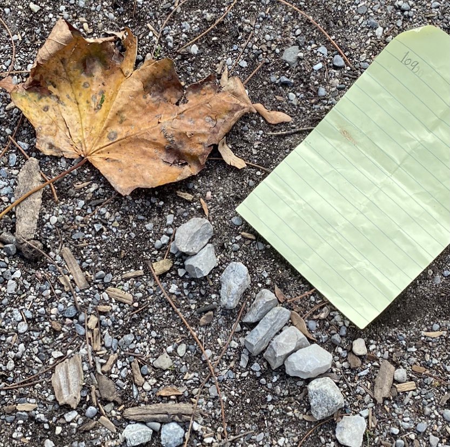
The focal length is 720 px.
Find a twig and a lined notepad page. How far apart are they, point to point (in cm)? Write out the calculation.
Twig: at (196, 341), depth ≈ 31.4 cm
Lined notepad page: at (369, 181), depth ≈ 32.4 cm
Offset in the image plane ≈ 10.5 cm
Depth offset = 32.4 - 31.4 = 1.0 cm
Straight-line distance = sqrt(offset in the image plane^2 + depth offset^2) = sqrt(10.5^2 + 1.0^2) = 10.5 cm
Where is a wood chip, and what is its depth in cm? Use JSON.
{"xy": [161, 412], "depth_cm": 30.7}
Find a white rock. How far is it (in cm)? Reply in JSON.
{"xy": [308, 362], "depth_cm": 30.6}
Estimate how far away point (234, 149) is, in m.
0.328
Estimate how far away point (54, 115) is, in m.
0.319
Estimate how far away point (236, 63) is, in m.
0.334
